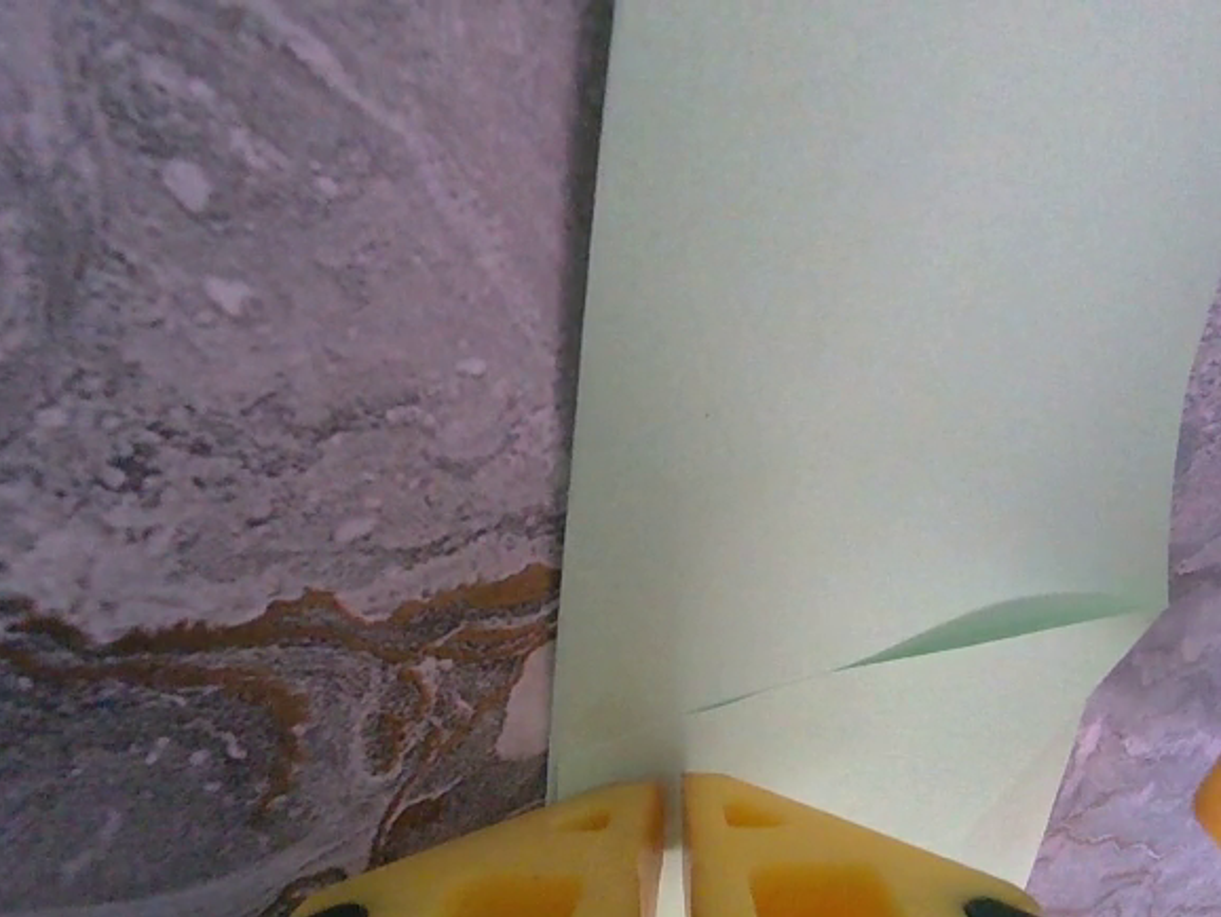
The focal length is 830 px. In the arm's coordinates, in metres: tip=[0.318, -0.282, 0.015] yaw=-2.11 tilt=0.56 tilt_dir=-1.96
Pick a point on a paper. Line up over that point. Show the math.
Paper: pixel (907, 244)
Going straight down, the gripper lands at: (658, 819)
Offset right in the image ~ 0.028 m
Offset up in the image ~ 0.061 m
Image right, in the arm's axes = (cos(yaw), sin(yaw)) = (cos(-2.11), sin(-2.11)) = (-0.513, -0.858)
Image up, in the arm's axes = (-sin(yaw), cos(yaw)) = (0.858, -0.513)
Move = offset right * image right + offset up * image up = 0.028 * (-0.513, -0.858) + 0.061 * (0.858, -0.513) = (0.038, -0.055) m
Target = tip + move = (0.318, -0.282) + (0.038, -0.055) = (0.356, -0.337) m
Distance to move = sqrt(0.038**2 + (-0.055)**2) = 0.067 m
Lined up before the move (within 0.02 m)? 0.067 >= 0.02, so no
